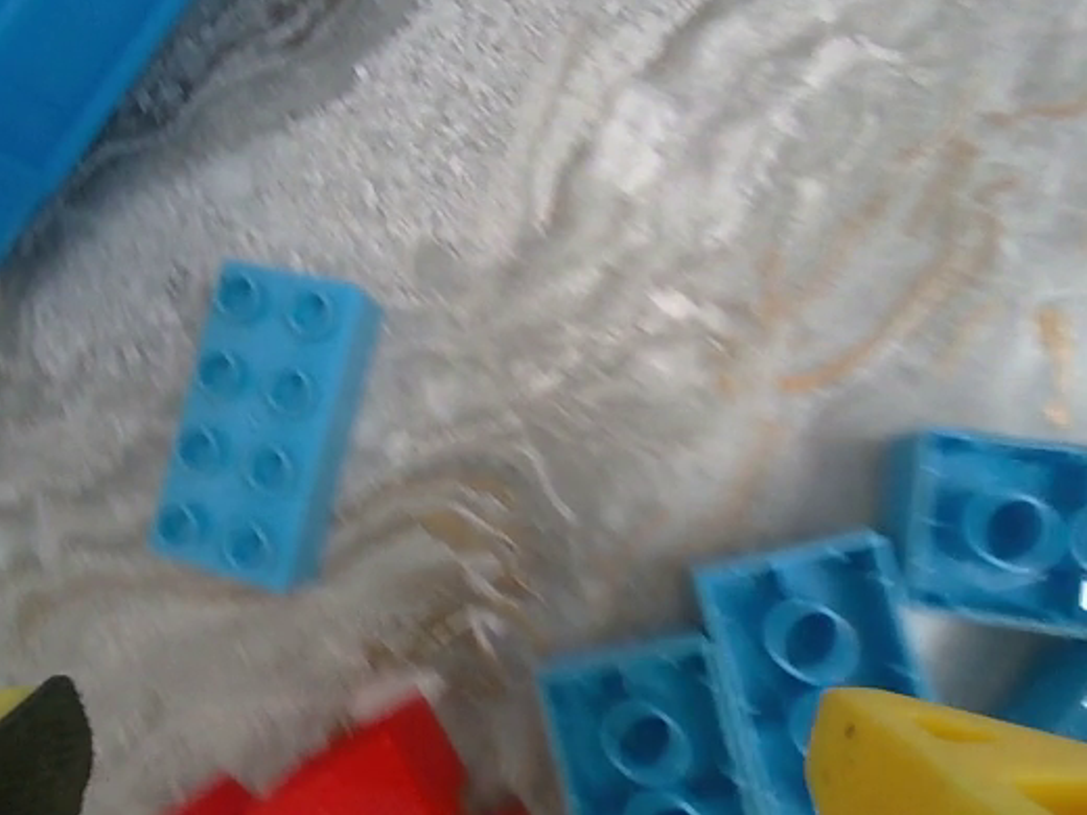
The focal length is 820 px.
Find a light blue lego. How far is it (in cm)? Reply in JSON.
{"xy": [987, 510], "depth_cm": 13.8}
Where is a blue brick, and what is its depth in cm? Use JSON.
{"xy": [285, 347], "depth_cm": 16.7}
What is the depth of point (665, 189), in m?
0.174
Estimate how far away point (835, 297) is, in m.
0.165
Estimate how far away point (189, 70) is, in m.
0.199
